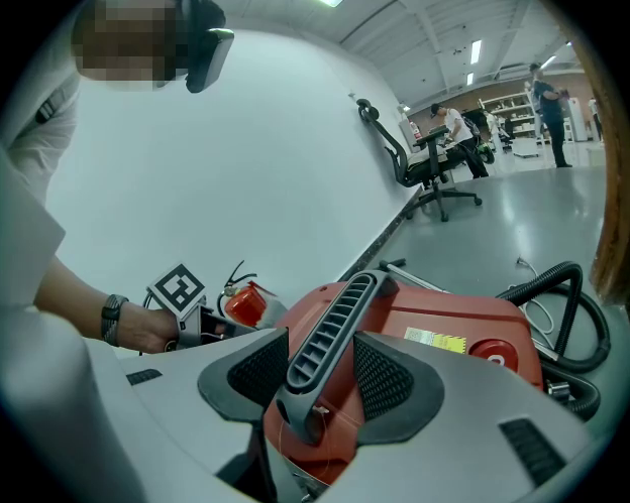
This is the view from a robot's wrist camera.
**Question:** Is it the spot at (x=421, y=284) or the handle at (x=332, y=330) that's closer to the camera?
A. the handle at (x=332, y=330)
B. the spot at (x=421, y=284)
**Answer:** A. the handle at (x=332, y=330)

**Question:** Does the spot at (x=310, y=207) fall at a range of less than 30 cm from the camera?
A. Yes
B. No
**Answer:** B. No

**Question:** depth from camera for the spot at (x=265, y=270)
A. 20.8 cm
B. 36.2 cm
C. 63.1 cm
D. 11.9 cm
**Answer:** C. 63.1 cm

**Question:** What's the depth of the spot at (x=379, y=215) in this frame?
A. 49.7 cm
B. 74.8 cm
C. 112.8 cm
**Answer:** C. 112.8 cm

